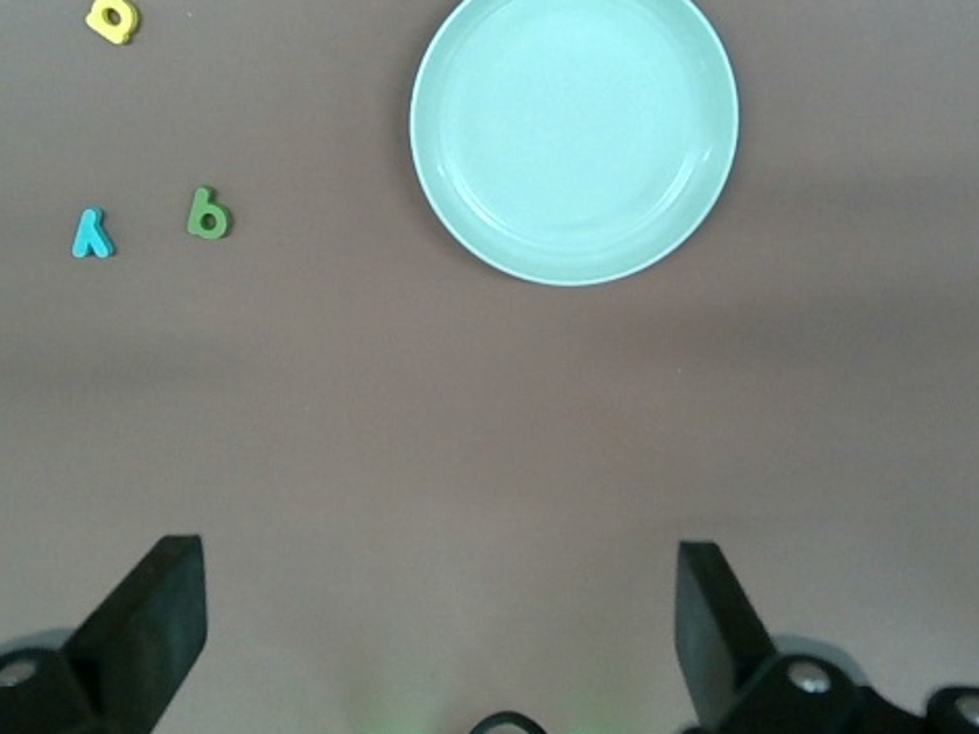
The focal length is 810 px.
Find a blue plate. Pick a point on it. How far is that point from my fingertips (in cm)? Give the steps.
Where the fingertips would meet: pixel (448, 558), depth ~ 16.4 cm
Blue plate: pixel (575, 117), depth ~ 50.5 cm
Ahead = object depth - fingertip depth = 50.5 - 16.4 = 34.1 cm
Right of the fingertips ~ 5.8 cm
Down from the fingertips ~ -15.4 cm
Total distance = sqrt(ahead**2 + right**2 + down**2) = sqrt(34.1**2 + 5.8**2 + (-15.4)**2) = 37.9 cm
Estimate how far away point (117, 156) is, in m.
0.515
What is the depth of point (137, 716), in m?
0.123
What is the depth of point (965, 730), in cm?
9.3
